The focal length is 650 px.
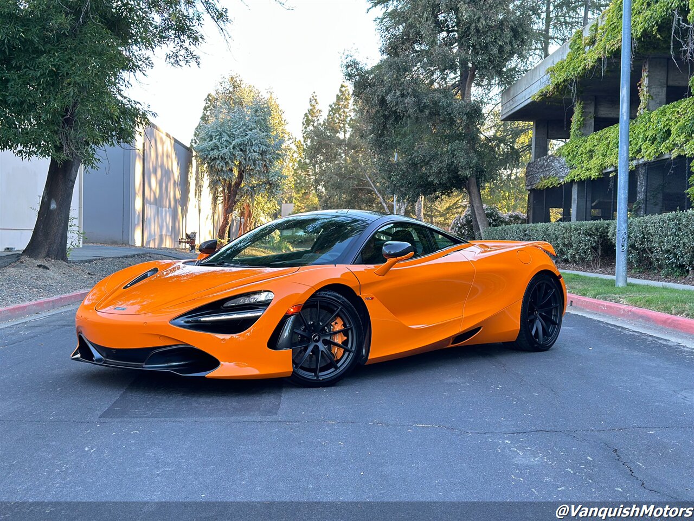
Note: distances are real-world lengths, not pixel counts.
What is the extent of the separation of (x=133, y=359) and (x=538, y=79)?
23461 millimetres

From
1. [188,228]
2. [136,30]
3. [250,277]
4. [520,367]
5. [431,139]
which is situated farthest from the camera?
[188,228]

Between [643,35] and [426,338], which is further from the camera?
[643,35]

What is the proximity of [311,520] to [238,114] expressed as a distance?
36.6m

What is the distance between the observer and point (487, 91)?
34719mm

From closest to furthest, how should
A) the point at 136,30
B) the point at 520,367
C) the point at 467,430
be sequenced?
the point at 467,430 < the point at 520,367 < the point at 136,30

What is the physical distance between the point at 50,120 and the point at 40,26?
152 cm

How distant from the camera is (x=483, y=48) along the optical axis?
92.9 ft

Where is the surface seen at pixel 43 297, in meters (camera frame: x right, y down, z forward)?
(-4.72, 0.57, 10.12)

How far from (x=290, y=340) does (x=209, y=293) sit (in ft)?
2.08

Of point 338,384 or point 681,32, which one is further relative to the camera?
point 681,32

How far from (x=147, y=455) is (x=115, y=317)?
1325 millimetres

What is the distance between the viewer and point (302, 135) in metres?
67.7

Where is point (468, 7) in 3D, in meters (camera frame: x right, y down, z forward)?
(5.13, -10.63, 27.36)

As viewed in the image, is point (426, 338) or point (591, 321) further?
point (591, 321)

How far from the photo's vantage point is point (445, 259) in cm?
562

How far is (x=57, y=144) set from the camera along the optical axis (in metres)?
11.5

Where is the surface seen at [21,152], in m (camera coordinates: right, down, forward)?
(-6.02, -1.99, 12.01)

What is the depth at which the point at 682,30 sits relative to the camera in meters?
16.0

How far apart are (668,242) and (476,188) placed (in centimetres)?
1669

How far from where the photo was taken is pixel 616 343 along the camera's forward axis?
6.99 meters

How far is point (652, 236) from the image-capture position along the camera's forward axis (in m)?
14.0

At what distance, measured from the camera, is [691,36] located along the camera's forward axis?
14281 millimetres
